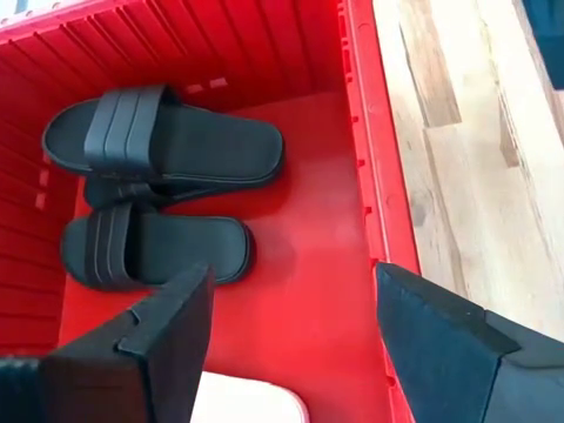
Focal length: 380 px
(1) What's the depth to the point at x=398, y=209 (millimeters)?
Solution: Around 212 mm.
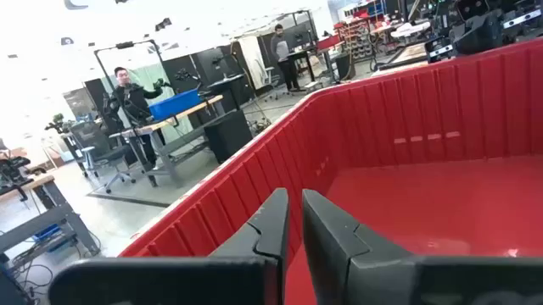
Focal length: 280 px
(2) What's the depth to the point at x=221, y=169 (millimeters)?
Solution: Around 352 mm.
